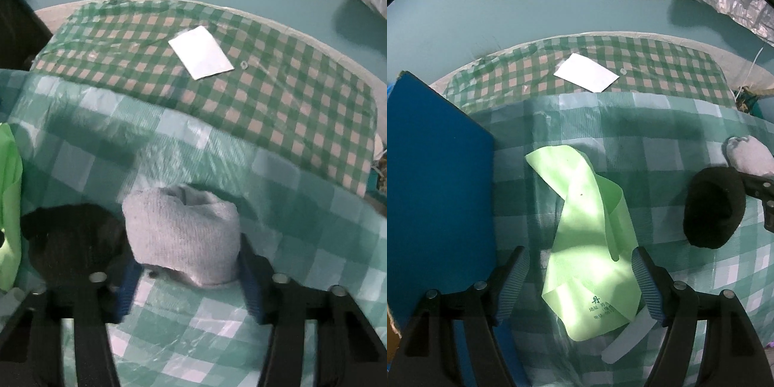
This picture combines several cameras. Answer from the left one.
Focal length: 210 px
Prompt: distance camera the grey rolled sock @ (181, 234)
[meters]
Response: approximately 0.081 m

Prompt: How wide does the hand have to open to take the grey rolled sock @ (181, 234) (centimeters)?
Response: approximately 5.7 cm

